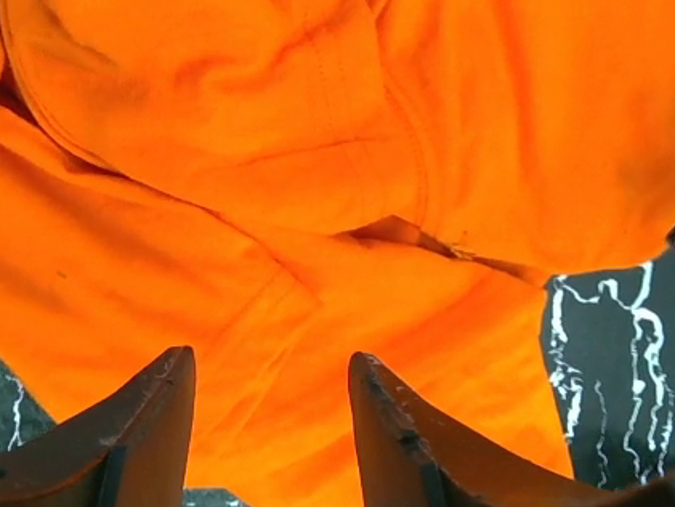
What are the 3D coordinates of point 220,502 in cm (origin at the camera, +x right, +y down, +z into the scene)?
(-4.7, 10.0, 24.2)

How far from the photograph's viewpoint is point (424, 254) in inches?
9.44

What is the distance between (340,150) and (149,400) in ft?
0.383

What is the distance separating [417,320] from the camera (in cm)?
24.5

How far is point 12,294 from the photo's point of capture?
17.9 centimetres

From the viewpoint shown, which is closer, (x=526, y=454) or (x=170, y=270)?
(x=170, y=270)

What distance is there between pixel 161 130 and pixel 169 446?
9.3cm

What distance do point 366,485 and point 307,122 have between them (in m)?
0.113

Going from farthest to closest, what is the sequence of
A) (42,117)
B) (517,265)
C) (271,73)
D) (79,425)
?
(517,265) > (271,73) > (42,117) > (79,425)

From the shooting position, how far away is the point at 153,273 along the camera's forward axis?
198 millimetres

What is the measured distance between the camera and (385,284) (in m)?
0.233

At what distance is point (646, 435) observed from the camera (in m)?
0.333

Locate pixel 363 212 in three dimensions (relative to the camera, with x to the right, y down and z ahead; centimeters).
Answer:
(0.8, -1.3, 20.4)

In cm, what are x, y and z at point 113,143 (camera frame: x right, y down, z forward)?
(-6.2, -3.0, 17.0)

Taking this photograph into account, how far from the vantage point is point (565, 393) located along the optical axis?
1.001ft

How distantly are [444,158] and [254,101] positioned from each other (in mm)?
74

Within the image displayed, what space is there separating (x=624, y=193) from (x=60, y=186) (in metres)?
0.215

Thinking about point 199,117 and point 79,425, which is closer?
point 79,425

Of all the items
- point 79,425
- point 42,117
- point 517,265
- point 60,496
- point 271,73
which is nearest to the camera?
point 60,496

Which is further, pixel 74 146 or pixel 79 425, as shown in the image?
pixel 74 146

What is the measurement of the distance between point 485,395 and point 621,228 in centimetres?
9.0

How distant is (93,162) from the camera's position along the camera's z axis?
179 millimetres

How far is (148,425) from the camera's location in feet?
0.315
